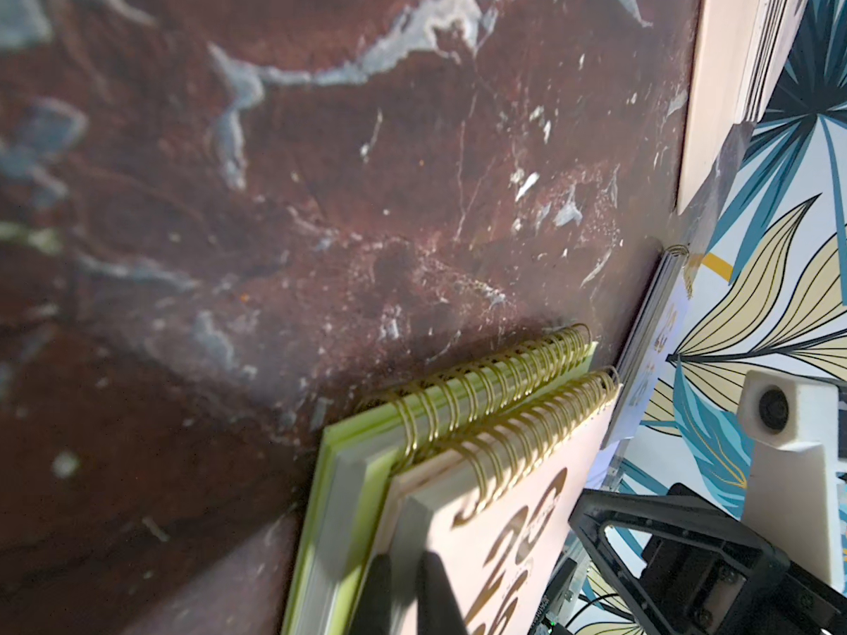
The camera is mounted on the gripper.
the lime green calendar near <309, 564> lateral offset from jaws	2.0 centimetres to the left.
